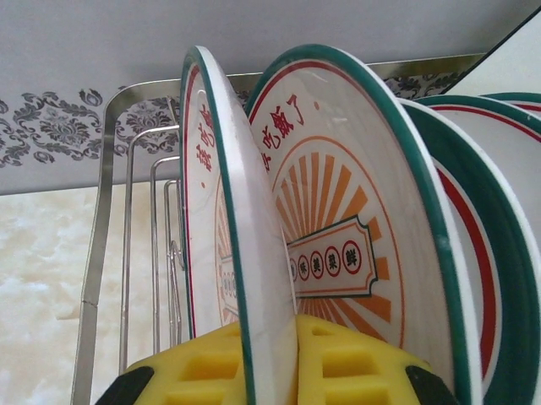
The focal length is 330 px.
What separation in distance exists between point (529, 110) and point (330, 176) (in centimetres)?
11.4

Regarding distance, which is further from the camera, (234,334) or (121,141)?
(121,141)

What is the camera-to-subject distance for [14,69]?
0.626 feet

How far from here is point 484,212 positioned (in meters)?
0.11

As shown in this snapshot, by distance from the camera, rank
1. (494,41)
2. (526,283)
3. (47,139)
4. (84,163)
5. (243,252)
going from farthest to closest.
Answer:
(84,163)
(47,139)
(494,41)
(526,283)
(243,252)

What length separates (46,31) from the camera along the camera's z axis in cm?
17.4

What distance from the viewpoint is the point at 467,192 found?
0.376 feet

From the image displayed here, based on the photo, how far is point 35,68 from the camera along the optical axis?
192 mm

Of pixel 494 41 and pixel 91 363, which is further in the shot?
pixel 494 41

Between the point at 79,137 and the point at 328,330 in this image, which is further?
the point at 79,137

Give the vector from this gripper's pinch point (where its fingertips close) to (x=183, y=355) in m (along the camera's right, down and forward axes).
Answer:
(-0.019, -0.003, -0.023)

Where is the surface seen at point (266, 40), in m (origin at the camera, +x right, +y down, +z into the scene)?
(-0.002, -0.099, 0.198)

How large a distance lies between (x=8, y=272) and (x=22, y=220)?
0.04m

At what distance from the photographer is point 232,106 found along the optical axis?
75 mm

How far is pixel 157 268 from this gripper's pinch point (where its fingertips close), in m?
0.20

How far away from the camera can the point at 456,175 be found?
0.12 m

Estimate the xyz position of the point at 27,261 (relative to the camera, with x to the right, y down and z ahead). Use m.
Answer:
(-0.195, 0.044, 0.264)

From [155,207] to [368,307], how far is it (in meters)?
0.23

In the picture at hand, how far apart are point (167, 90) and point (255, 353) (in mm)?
198

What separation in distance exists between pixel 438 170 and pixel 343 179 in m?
0.04

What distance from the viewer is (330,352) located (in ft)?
0.23

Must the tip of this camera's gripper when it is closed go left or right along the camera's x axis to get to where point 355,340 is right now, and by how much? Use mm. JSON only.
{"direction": "right", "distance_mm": 18}

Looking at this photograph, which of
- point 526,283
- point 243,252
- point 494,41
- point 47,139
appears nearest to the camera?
point 243,252

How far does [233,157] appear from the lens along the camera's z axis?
6.6 centimetres

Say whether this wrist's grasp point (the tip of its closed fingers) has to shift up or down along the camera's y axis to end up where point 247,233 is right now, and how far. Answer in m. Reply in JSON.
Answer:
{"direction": "up", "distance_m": 0.030}

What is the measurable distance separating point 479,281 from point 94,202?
288 millimetres

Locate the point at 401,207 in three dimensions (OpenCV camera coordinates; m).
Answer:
(0.031, 0.000, 0.079)
